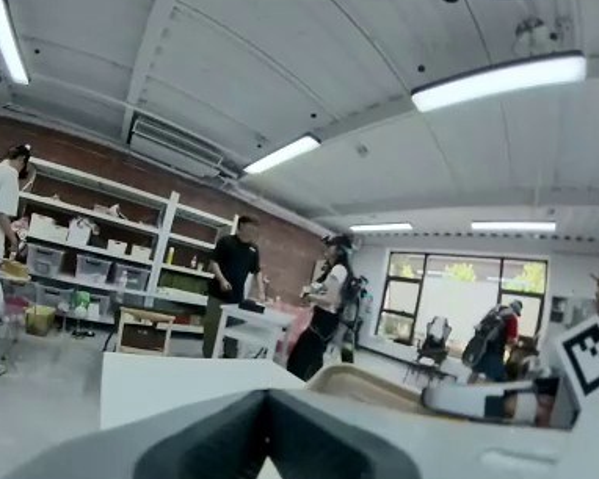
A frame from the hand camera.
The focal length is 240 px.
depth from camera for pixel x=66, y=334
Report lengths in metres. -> ~1.713 metres
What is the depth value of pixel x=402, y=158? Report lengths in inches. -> ~115.2 inches
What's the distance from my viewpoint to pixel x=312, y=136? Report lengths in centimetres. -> ~231.6 centimetres
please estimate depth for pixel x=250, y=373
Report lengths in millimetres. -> ~699 millimetres
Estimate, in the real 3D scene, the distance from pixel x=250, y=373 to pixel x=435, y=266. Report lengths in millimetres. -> ~5413 millimetres
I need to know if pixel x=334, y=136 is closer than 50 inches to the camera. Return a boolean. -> False
